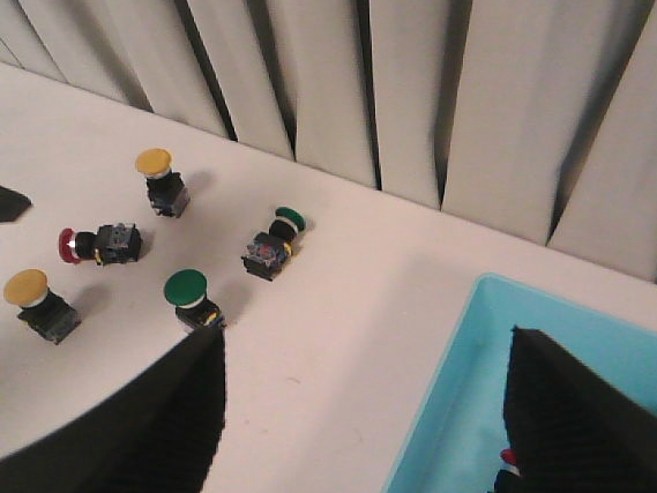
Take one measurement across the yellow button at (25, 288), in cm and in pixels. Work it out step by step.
Actual size ≈ 3.4 cm
Edges: (25, 270), (25, 305)
Apparent size = 305 - 270 = 35 px
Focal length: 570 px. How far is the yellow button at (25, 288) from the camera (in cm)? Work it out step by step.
Depth = focal length × actual size / apparent size = 570 × 3.4 / 35 = 55.4 cm
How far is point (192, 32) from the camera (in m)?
0.654
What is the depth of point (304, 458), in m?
0.493
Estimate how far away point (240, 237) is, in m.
0.655
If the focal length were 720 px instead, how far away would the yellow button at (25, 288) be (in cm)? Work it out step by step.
Depth = focal length × actual size / apparent size = 720 × 3.4 / 35 = 69.9 cm
